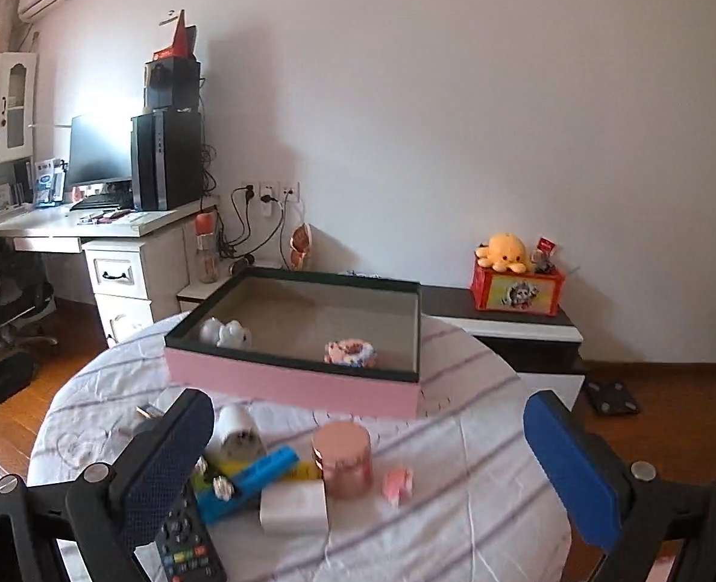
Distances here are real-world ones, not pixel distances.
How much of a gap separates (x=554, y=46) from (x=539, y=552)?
160.4 cm

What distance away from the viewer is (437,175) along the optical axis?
136.0cm

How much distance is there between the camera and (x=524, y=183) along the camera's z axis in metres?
1.317

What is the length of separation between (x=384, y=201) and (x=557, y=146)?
29.25 inches

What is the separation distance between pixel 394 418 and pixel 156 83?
1385 millimetres

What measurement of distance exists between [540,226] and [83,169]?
211.3 centimetres

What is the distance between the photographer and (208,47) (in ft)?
4.143

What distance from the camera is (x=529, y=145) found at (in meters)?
1.261

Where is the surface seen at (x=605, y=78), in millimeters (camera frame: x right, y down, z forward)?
(1015, -878, 1090)

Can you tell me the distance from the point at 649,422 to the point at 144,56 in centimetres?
288.3

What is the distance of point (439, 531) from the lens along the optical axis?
233mm

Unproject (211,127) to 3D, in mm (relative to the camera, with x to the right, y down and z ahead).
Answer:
(-627, -695, 1393)

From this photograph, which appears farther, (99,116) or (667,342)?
(667,342)

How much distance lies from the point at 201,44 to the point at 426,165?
3.687 ft

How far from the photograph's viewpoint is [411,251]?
1480mm

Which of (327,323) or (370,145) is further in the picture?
(370,145)

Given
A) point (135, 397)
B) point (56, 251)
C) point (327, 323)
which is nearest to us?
point (135, 397)

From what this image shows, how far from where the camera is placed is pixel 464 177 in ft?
4.423

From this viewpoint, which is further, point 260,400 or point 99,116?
point 99,116

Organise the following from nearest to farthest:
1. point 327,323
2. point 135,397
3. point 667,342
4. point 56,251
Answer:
point 135,397 < point 327,323 < point 56,251 < point 667,342

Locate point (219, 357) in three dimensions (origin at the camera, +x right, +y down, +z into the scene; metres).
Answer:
(-0.145, 0.070, 0.366)

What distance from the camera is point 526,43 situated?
3.637ft

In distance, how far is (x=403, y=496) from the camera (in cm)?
26.1
